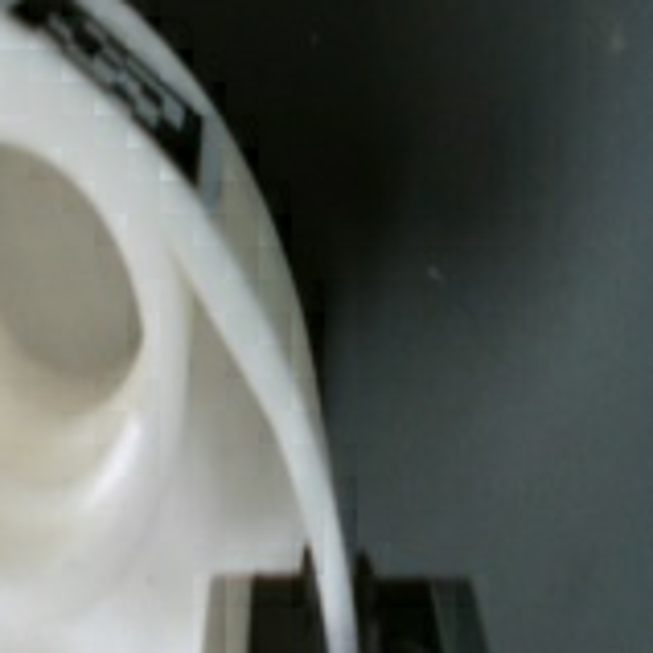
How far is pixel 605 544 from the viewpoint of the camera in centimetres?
11.6

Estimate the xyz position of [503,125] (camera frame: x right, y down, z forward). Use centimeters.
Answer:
(2.6, -1.7, 9.7)

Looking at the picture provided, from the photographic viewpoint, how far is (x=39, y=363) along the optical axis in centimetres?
10.8

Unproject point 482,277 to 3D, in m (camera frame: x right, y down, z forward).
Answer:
(0.024, -0.004, 0.102)

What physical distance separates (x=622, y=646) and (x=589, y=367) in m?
0.033

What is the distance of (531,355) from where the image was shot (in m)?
0.106

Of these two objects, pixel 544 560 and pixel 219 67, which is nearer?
pixel 219 67

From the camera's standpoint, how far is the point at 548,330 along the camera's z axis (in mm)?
106

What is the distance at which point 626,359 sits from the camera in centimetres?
10.9

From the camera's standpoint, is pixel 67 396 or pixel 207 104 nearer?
pixel 207 104

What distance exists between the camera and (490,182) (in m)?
0.099

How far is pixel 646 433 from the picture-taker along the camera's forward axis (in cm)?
11.3

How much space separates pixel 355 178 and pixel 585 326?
0.134ft

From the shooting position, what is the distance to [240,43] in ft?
0.290

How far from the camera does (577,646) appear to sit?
0.120 m

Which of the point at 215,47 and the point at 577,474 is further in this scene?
the point at 577,474

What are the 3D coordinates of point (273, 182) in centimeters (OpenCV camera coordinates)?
(-0.8, -1.2, 9.3)

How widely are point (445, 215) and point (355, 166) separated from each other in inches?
0.59

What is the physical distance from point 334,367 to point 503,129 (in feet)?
0.106

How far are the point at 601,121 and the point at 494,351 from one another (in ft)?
0.083
